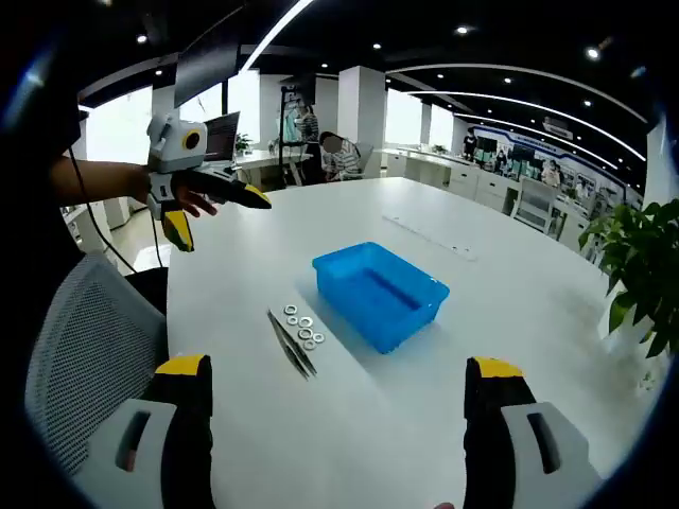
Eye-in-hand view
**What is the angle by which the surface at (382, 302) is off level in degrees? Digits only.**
1

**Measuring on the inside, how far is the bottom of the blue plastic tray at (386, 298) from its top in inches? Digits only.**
2.1

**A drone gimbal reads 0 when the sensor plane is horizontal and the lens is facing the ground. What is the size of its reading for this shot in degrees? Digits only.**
60

